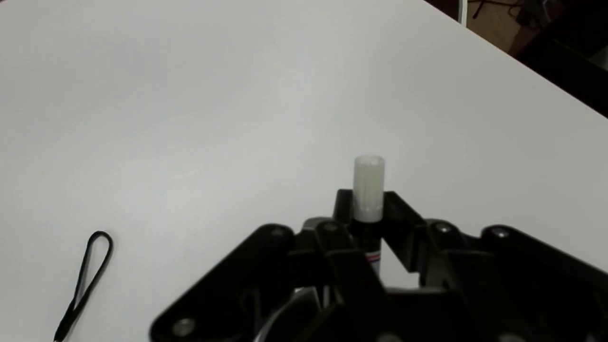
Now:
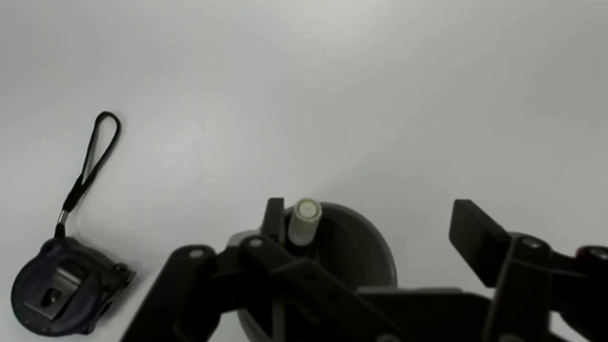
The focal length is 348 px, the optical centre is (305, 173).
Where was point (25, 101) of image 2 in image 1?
[17, 233]
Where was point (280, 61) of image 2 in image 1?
[258, 164]
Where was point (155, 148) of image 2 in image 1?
[148, 260]
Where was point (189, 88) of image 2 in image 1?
[177, 198]
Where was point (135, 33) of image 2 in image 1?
[124, 157]
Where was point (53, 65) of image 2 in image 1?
[46, 195]
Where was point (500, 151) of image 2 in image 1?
[466, 215]
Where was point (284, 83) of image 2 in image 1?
[264, 182]
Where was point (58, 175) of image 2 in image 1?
[48, 304]
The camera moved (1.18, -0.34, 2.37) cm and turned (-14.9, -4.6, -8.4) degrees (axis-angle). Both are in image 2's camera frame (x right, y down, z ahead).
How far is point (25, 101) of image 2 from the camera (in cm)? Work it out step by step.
Match in image 1: (17, 233)
Lens distortion: small
Corrected for the turn = (17, 233) rotated by (14.9, 4.6, 8.4) degrees = (61, 103)
Disparity in x = 61 - 25 = 36 px
Pixels from centre = 61 - 305 = -244 px
Depth = (focal length * move right - pixels from centre * move ahead) / disparity = (348 * 1.18 - (-244) * 2.37) / 36 = (410.64 - (-578.28)) / 36 = 988.92 / 36 = 27.5 cm
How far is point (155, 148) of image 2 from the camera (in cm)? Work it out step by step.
Match in image 1: (148, 260)
Lens distortion: small
Corrected for the turn = (148, 260) rotated by (14.9, 4.6, 8.4) degrees = (180, 146)
Disparity in x = 180 - 155 = 25 px
Pixels from centre = 180 - 305 = -125 px
Depth = (focal length * move right - pixels from centre * move ahead) / disparity = (348 * 1.18 - (-125) * 2.37) / 25 = (410.64 - (-296.25)) / 25 = 706.89 / 25 = 28.3 cm
